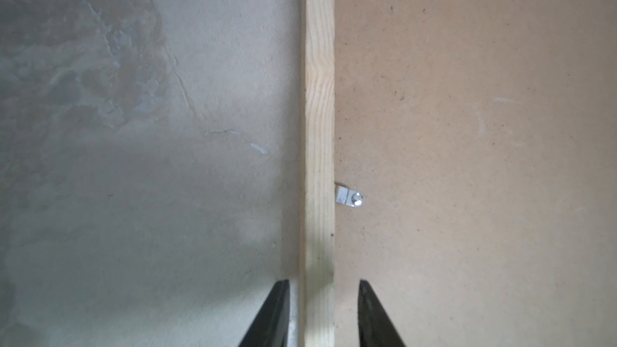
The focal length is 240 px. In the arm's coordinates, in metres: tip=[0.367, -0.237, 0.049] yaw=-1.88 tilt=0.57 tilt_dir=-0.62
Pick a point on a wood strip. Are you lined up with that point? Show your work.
Wood strip: at (317, 224)
Going straight down, the gripper lands at: (316, 283)
Gap right in the image ~ 0.001 m
Gap up in the image ~ 0.024 m
Image right, in the arm's axes = (cos(yaw), sin(yaw)) = (cos(-1.88), sin(-1.88)) = (-0.304, -0.953)
Image up, in the arm's axes = (-sin(yaw), cos(yaw)) = (0.953, -0.304)
Move = gap right * image right + gap up * image up = 0.001 * (-0.304, -0.953) + 0.024 * (0.953, -0.304) = (0.023, -0.008) m
Target = tip + move = (0.367, -0.237) + (0.023, -0.008) = (0.390, -0.245) m
Length of the move = sqrt(0.023**2 + (-0.008)**2) = 0.024 m
Lined up (within 0.02 m)? 0.024 >= 0.02, so no
